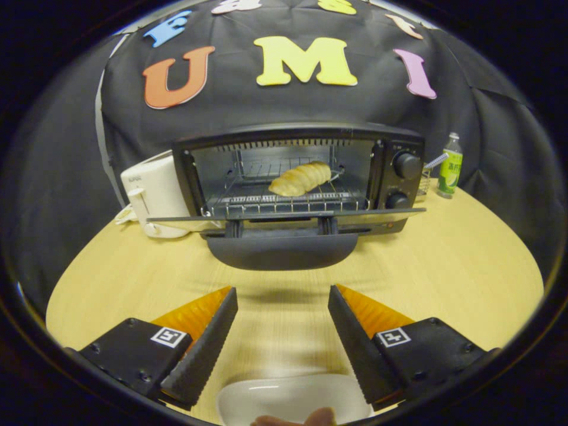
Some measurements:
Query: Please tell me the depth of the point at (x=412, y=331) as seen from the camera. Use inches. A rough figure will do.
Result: Its depth is about 2 in.
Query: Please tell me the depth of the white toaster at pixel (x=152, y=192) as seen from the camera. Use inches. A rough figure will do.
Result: Its depth is about 10 in.
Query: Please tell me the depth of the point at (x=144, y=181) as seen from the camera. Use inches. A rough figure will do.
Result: Its depth is about 10 in.
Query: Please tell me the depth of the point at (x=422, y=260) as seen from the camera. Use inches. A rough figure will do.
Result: Its depth is about 9 in.
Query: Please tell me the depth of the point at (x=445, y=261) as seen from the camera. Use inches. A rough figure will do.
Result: Its depth is about 8 in.
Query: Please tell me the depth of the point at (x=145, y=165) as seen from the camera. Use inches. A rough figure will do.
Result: Its depth is about 10 in.
